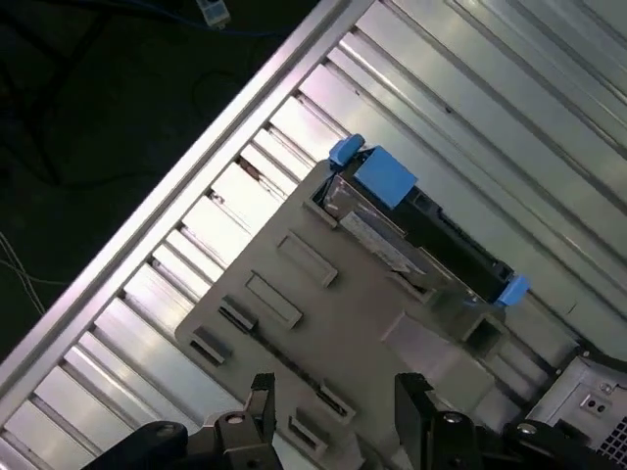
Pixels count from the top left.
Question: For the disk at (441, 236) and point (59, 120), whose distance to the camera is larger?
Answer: Point (59, 120)

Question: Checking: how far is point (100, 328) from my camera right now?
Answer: 339 mm

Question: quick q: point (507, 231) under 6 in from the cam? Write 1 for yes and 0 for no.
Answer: 0

